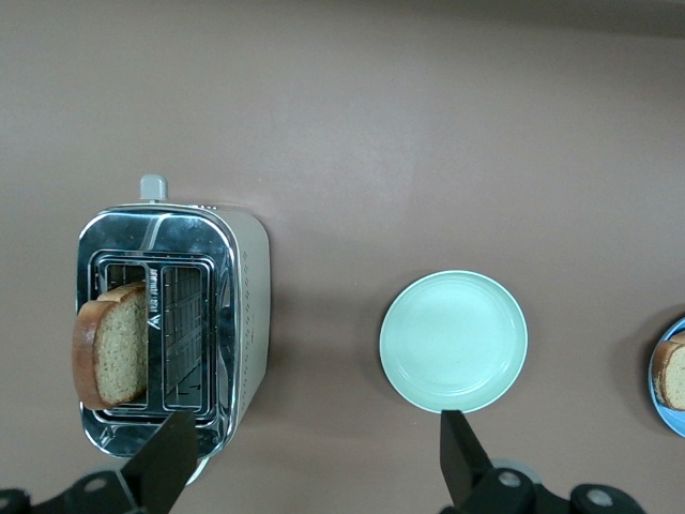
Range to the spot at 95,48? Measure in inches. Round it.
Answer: Estimated at 21 in.
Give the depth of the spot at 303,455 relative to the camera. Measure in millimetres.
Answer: The spot at 303,455 sits about 593 mm away.
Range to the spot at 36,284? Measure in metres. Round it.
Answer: Roughly 0.56 m from the viewpoint.
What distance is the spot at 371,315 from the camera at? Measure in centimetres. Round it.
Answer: Roughly 57 cm from the viewpoint.
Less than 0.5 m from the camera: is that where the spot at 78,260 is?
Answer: yes
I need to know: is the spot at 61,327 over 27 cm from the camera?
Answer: yes
